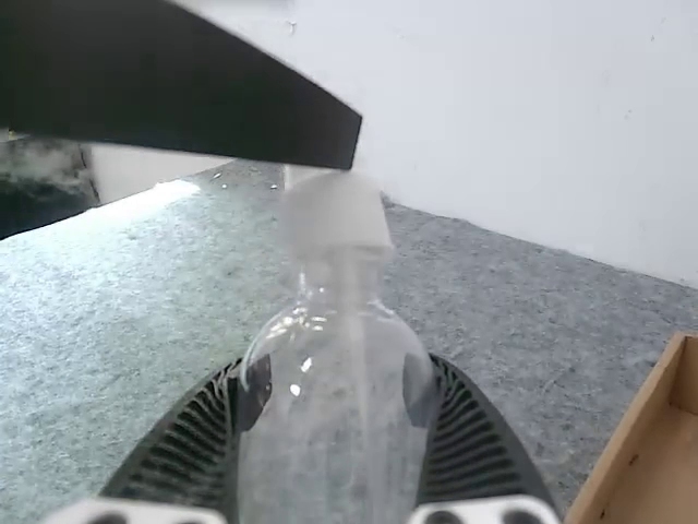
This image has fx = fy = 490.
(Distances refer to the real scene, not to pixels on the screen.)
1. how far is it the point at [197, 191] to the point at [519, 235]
Close to 0.381 m.
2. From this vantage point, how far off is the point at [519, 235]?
The point at [519, 235] sits about 0.481 m away.
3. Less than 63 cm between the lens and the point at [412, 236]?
yes
